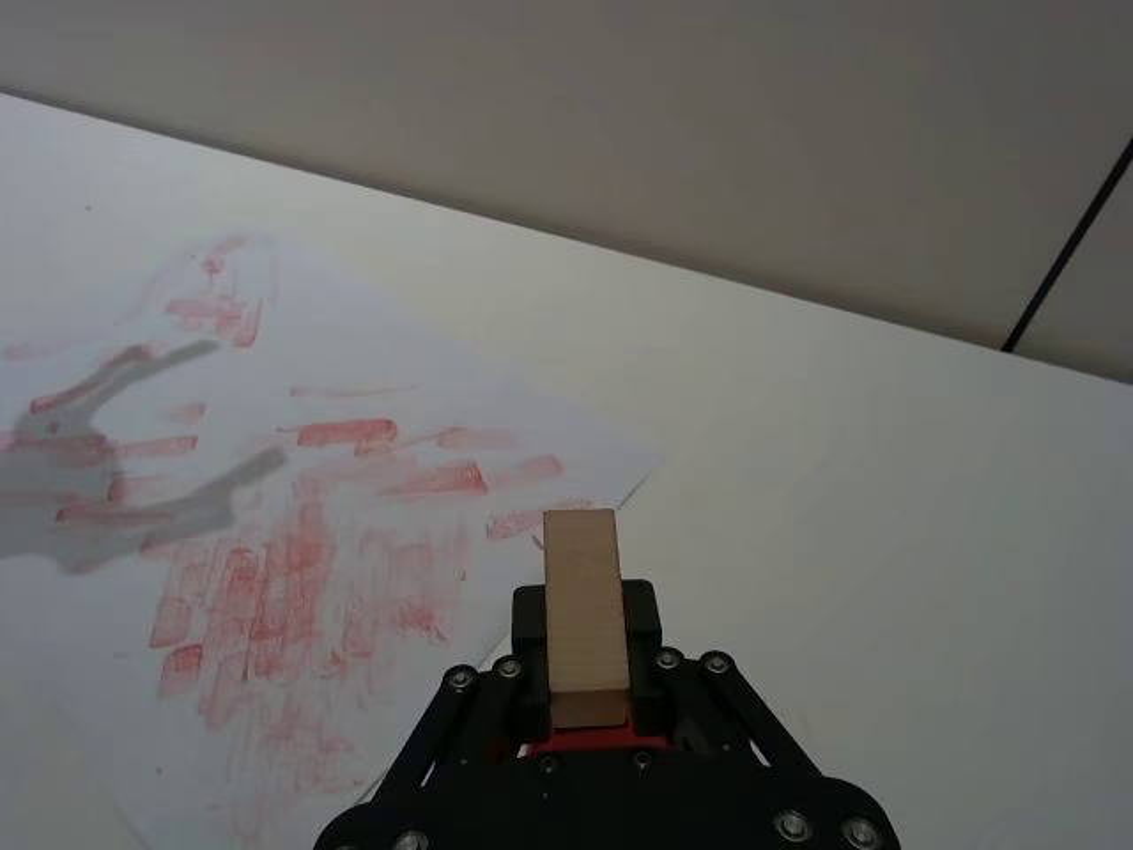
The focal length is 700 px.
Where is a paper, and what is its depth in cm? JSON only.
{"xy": [273, 494], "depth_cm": 27.6}
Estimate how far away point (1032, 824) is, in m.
0.203
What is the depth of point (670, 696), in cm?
14.1
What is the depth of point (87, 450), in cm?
28.8
